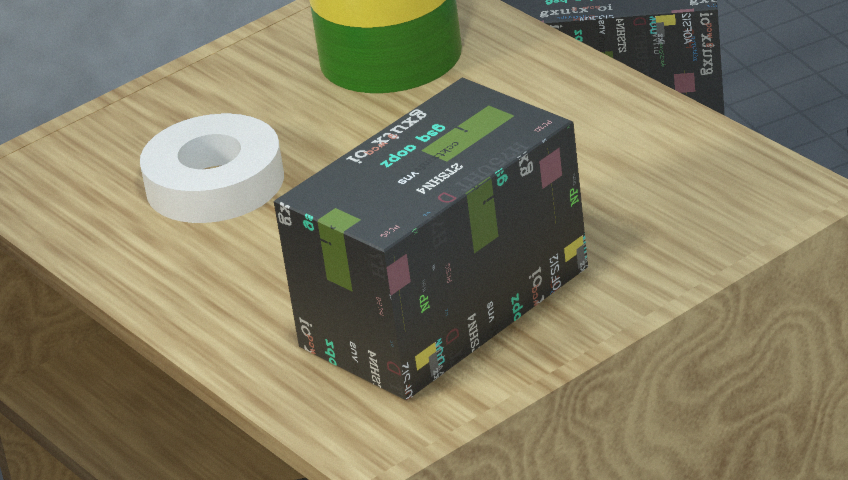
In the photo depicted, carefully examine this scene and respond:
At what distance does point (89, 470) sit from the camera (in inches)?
57.99

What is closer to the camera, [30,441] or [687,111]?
[687,111]

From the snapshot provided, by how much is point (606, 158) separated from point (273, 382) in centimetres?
22.4

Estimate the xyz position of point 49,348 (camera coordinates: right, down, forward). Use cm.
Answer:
(-20.3, 5.9, 155.3)

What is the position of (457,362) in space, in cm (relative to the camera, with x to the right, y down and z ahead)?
(1.5, 5.5, 129.2)

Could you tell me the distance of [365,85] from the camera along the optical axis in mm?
1491

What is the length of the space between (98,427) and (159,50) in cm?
57.8

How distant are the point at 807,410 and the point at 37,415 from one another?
40.9cm

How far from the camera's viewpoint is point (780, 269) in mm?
1337

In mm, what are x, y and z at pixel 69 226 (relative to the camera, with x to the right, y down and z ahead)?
(-176, -7, 1422)

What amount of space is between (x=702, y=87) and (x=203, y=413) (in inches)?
15.54

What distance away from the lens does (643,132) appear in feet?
4.699

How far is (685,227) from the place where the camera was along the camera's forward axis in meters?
1.360

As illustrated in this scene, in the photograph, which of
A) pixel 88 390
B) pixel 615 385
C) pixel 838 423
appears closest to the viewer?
pixel 615 385

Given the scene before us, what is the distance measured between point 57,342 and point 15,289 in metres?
0.048

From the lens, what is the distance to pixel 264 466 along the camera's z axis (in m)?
1.459

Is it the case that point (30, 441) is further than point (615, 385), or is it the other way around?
point (30, 441)

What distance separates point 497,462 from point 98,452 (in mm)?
299

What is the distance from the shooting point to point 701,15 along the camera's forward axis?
1682mm

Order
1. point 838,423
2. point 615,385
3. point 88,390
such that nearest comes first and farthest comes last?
1. point 615,385
2. point 838,423
3. point 88,390

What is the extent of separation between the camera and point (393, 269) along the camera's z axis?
1.237m

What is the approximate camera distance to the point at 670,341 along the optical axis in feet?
4.286
